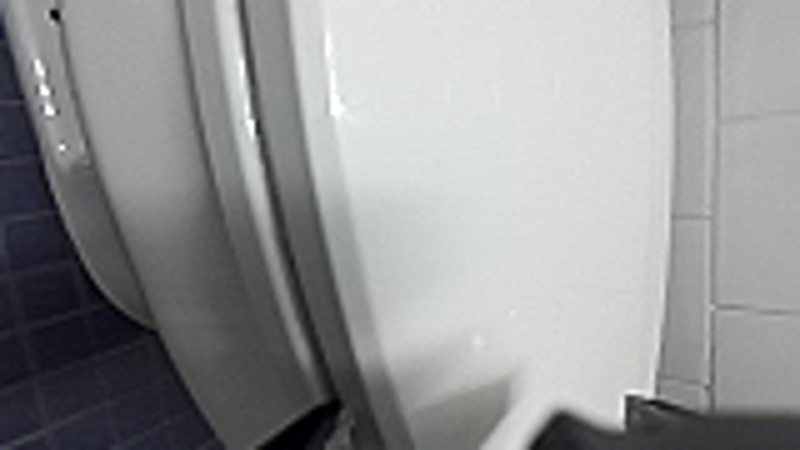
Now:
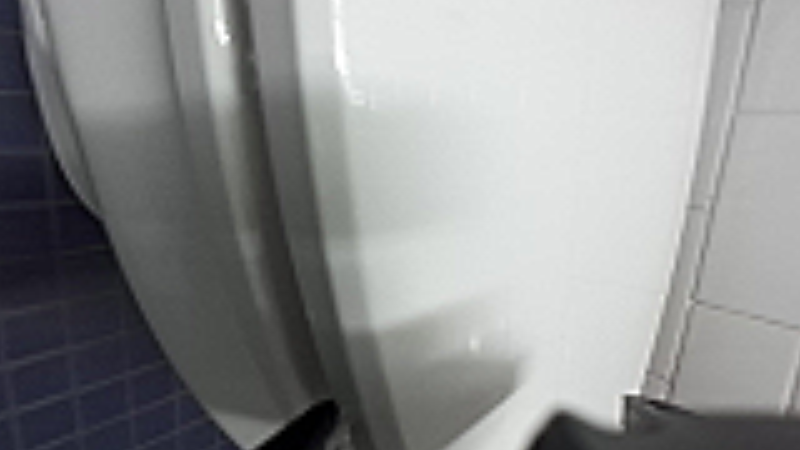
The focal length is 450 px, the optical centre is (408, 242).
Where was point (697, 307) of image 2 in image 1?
[718, 311]
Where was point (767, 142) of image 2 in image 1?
[752, 146]
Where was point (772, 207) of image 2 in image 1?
[770, 206]
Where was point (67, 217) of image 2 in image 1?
[100, 322]
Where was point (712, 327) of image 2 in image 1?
[737, 328]
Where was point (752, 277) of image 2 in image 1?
[765, 275]
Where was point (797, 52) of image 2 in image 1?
[762, 61]
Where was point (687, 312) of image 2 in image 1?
[711, 317]
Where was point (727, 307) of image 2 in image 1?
[747, 307]
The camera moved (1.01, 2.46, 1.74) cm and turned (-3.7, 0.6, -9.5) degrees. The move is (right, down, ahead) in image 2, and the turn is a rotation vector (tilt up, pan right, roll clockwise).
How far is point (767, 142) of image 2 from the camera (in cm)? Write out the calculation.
Match in image 1: (752, 146)
Lens distortion: small
Without the rotation = (752, 146) rotated by (3.7, -0.6, 9.5) degrees = (762, 175)
Shift in y = 175 - 142 = 33 px
Pixels from centre = 175 - 242 = -67 px
Depth = (focal length · move down - pixels from centre · move ahead) / shift = (450 · 2.46 - (-67) · 1.74) / 33 = (1107 - (-116.58)) / 33 = 1223.58 / 33 = 37.1 cm
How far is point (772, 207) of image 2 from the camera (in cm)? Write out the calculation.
Match in image 1: (770, 206)
Lens distortion: small
Without the rotation = (770, 206) rotated by (3.7, -0.6, 9.5) degrees = (767, 237)
Shift in y = 237 - 207 = 30 px
Pixels from centre = 237 - 242 = -5 px
Depth = (focal length · move down - pixels from centre · move ahead) / shift = (450 · 2.46 - (-5) · 1.74) / 30 = (1107 - (-8.7)) / 30 = 1115.7 / 30 = 37.2 cm
